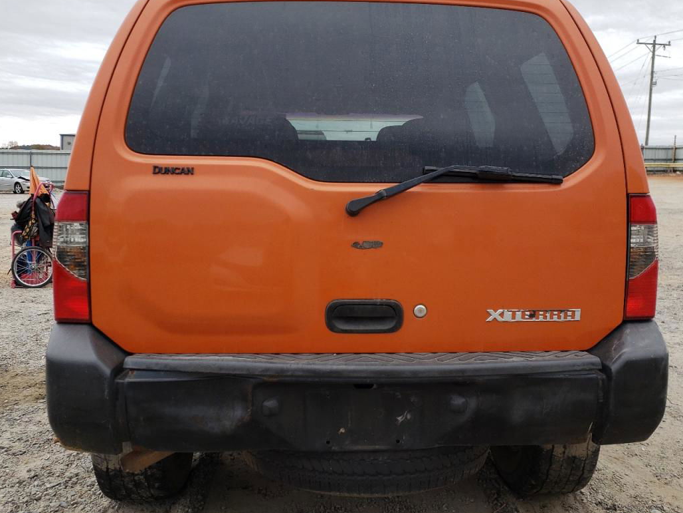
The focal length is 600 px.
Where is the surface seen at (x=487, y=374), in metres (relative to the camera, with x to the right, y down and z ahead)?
(0.45, 0.36, 1.84)

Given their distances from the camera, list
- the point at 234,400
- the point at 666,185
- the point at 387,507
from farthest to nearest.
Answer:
1. the point at 666,185
2. the point at 387,507
3. the point at 234,400

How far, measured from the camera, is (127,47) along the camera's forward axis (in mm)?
2003

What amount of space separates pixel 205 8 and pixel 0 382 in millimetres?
3480

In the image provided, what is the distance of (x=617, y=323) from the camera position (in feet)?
6.49

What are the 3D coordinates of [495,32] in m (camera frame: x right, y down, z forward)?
(0.54, -0.79, 2.08)

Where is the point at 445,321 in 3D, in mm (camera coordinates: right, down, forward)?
(337, 208, 1930)

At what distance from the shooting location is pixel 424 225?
1899mm

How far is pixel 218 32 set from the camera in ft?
6.67

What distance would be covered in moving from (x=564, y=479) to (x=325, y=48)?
1990mm

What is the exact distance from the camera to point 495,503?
2.72 meters

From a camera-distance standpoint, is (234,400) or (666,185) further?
(666,185)

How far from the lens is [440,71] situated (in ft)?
6.67

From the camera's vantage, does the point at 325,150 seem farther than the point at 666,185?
No

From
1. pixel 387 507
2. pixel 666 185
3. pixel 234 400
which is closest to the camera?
pixel 234 400

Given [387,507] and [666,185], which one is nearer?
[387,507]

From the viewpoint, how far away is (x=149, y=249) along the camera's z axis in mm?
1869

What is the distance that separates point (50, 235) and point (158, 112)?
23.0 ft

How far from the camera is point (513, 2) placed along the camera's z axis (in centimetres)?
210

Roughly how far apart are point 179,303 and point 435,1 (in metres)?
1.36

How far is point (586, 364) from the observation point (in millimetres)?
1886

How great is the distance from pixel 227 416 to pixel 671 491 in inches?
90.2

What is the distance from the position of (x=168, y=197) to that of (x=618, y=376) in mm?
1532
